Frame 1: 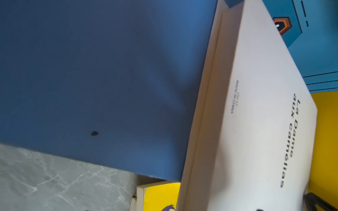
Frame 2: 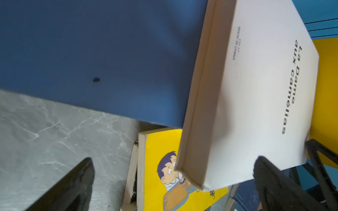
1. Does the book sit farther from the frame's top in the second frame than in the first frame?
No.
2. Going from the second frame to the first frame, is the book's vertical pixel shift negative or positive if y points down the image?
Positive.
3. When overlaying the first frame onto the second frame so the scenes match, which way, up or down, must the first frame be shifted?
Up.
